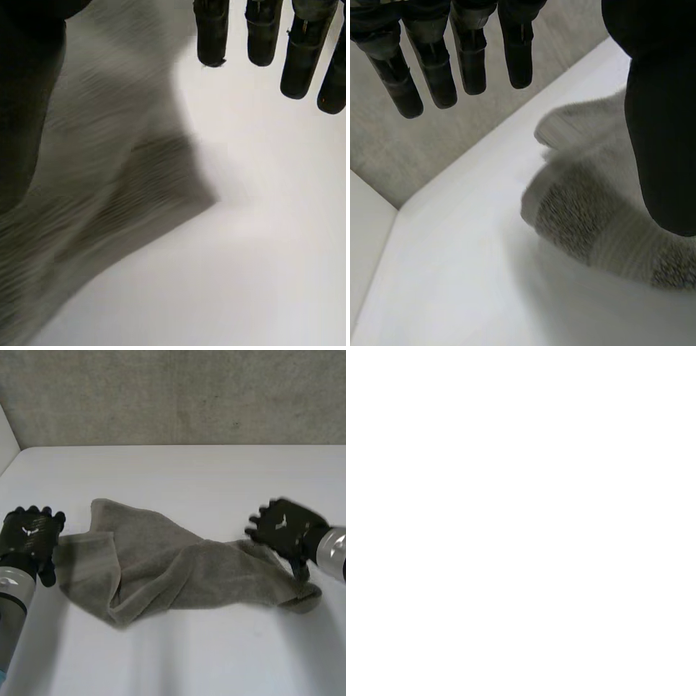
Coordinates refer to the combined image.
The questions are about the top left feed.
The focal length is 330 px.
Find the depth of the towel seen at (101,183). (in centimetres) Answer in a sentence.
The camera sees the towel seen at (101,183) at a depth of 22.5 centimetres.
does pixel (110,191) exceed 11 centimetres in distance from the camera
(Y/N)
Y
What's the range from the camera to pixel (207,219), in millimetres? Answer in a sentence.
The range from the camera to pixel (207,219) is 281 millimetres.
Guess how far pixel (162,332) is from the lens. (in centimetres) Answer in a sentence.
The camera is separated from pixel (162,332) by 21.9 centimetres.
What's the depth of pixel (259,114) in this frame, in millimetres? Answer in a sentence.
From the viewpoint of this photo, pixel (259,114) is 395 millimetres away.
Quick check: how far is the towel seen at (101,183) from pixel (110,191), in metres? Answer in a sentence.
In the real scene, the towel seen at (101,183) and pixel (110,191) are separated by 0.009 metres, point to point.
